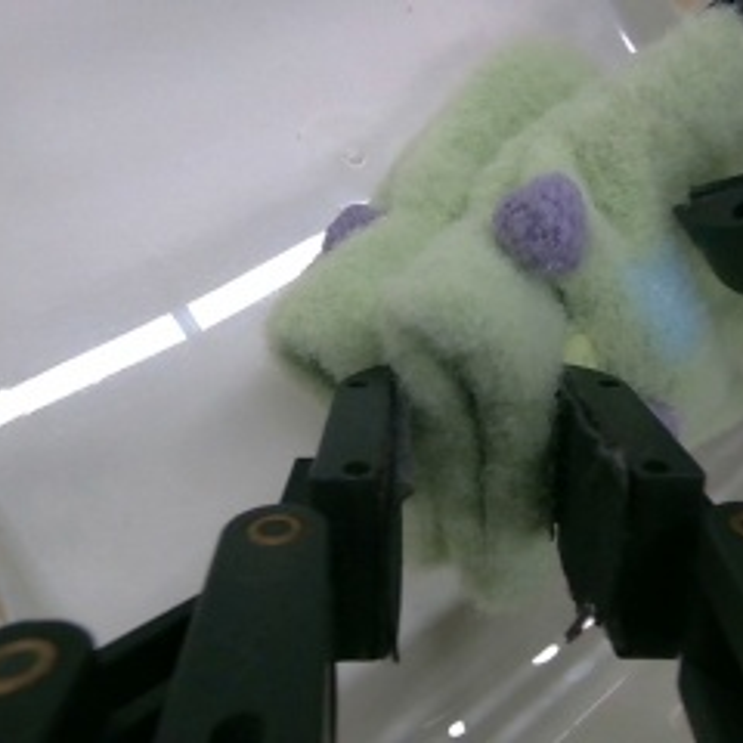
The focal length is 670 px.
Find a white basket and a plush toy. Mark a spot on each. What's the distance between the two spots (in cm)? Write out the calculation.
White basket: at (51, 162), depth ≈ 13.3 cm
Plush toy: at (512, 270), depth ≈ 9.2 cm
Gap across the image ≈ 9.1 cm
Depth gap = 13.3 − 9.2 = 4.1 cm
Distance = √(gap across the image² + depth gap²) = √(9.1² + 4.1²) = 10.0 cm
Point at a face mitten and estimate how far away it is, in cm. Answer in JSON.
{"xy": [323, 317], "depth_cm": 9.7}
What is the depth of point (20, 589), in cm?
11.3
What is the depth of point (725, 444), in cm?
17.4
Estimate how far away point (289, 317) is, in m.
0.099
